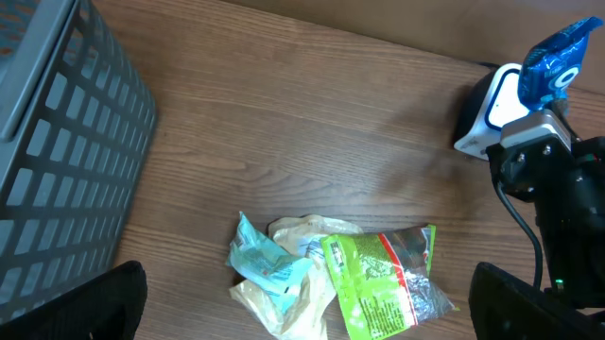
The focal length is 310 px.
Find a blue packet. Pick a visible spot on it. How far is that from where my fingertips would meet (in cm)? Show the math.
Where the fingertips would meet: at (301, 279), depth ≈ 9.5 cm
Blue packet: at (551, 67), depth ≈ 27.3 cm
Forward = object depth - fingertip depth = 27.3 - 9.5 = 17.8 cm
Right of the fingertips ≈ 22.3 cm
Down from the fingertips ≈ -12.7 cm
Straight-line distance = √(forward² + right² + down²) = √(17.8² + 22.3² + (-12.7)²) = 31.2 cm
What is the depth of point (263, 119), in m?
0.473
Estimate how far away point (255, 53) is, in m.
0.489
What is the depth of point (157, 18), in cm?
48.6
